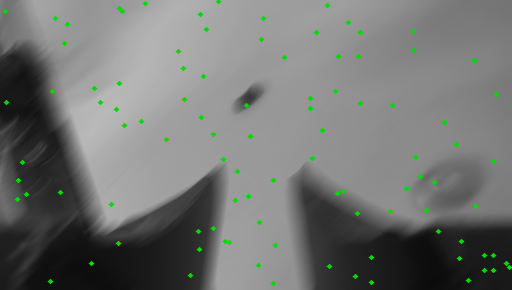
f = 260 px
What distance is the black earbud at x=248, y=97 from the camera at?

37 cm

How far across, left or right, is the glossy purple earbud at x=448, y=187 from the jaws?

right 23 cm

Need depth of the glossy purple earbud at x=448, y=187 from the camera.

31 cm

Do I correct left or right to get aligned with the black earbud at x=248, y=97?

left

